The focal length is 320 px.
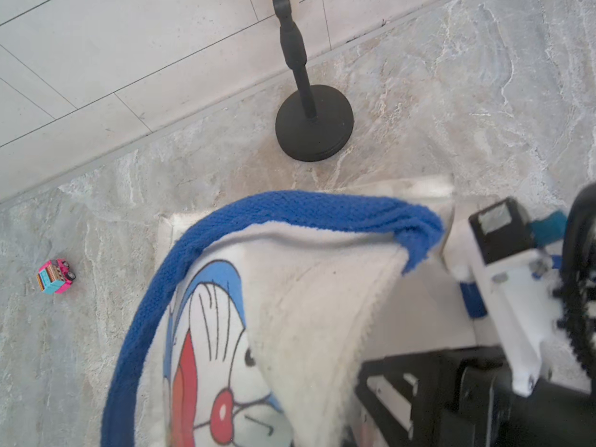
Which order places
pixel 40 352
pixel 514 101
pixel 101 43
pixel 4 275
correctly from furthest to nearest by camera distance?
pixel 4 275 → pixel 40 352 → pixel 101 43 → pixel 514 101

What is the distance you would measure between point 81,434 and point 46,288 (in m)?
0.179

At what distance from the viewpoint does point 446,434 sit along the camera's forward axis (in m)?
0.143

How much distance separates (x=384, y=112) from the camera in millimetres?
435

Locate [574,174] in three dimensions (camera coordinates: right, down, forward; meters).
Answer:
(0.320, -0.053, 0.349)

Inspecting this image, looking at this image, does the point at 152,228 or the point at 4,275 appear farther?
the point at 4,275

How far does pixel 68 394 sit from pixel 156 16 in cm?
45.8

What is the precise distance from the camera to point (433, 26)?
1.503ft

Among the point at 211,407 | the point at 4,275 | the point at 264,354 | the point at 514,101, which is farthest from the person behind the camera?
the point at 4,275

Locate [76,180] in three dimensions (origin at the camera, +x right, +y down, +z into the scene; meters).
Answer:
(-0.351, -0.064, 0.539)

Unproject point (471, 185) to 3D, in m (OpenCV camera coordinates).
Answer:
(0.211, -0.042, 0.375)

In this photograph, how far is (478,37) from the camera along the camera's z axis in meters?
0.435

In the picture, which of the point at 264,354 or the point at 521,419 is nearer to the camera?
the point at 264,354

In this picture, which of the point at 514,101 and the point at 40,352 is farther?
the point at 40,352

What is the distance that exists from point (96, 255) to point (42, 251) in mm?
98

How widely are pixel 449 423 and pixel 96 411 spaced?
0.432m

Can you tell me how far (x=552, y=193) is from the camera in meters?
0.347

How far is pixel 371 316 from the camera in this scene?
0.095 metres

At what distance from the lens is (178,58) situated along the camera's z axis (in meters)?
0.466

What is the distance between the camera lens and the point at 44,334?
463 mm

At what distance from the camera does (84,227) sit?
1.651 feet

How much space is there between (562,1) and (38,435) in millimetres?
870

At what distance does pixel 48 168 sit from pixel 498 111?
68.4 cm
